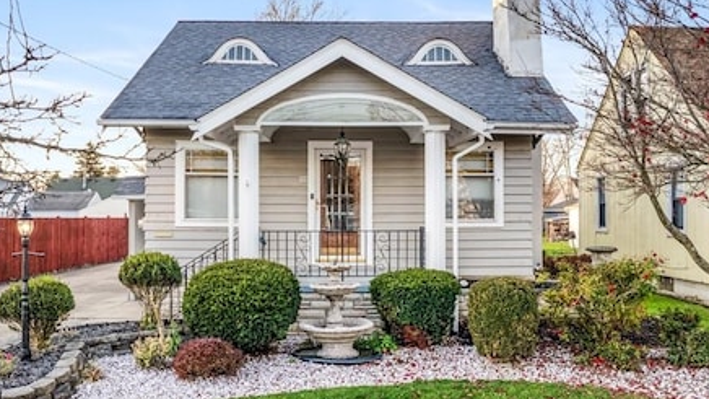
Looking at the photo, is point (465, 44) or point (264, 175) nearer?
point (264, 175)

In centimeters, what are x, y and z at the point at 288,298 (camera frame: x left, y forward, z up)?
(87, 778, -131)

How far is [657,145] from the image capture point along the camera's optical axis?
24.4 feet

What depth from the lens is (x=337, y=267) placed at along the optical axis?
8.26 meters

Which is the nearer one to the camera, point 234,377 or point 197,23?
point 234,377

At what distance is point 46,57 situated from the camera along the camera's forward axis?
254cm

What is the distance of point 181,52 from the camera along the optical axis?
1250 centimetres

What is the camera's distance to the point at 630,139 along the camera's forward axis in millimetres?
7419

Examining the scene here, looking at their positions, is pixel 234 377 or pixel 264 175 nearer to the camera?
pixel 234 377

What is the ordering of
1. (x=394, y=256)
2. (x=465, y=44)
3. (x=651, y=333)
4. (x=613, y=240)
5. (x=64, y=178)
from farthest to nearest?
(x=613, y=240) > (x=465, y=44) > (x=394, y=256) > (x=651, y=333) > (x=64, y=178)

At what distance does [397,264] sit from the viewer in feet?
34.3

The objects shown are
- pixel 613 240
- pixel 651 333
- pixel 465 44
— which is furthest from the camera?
pixel 613 240

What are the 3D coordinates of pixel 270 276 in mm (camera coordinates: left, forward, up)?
(1101, 7760, -1005)

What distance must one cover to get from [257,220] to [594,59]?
5347 millimetres

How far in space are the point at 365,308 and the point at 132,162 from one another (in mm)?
7078

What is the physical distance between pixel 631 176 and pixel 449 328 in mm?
3378

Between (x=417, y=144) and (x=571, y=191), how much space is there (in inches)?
1606

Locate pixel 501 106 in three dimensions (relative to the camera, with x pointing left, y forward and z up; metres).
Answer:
(-2.65, 10.75, 1.67)

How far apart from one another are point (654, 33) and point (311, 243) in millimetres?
6154

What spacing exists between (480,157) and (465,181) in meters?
0.52

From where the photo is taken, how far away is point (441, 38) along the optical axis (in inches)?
499

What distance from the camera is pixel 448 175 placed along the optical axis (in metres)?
10.8

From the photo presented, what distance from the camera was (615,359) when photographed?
754 cm
